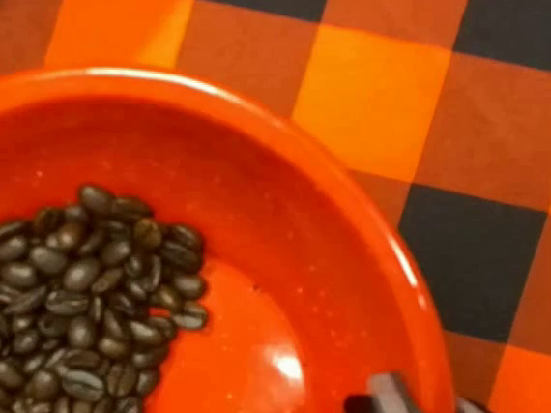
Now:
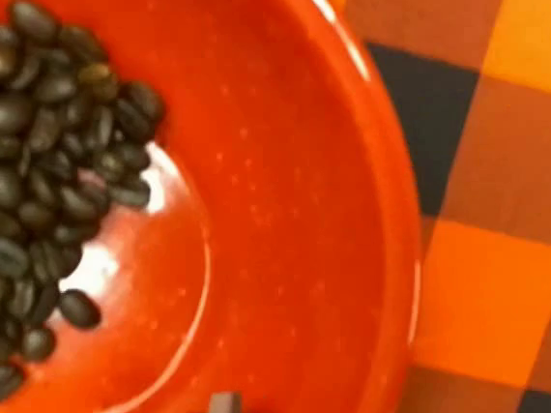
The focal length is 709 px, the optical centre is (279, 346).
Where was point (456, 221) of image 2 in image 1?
out of view
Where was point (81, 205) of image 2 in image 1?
moved
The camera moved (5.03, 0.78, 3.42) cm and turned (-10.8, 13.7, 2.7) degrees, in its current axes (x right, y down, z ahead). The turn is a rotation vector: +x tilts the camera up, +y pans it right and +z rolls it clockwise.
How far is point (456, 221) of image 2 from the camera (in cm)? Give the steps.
In image 1: out of view, so can't triangulate
Depth: about 19.4 cm
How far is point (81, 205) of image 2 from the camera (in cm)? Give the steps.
In image 1: it moved, so can't triangulate
Depth: about 17.0 cm
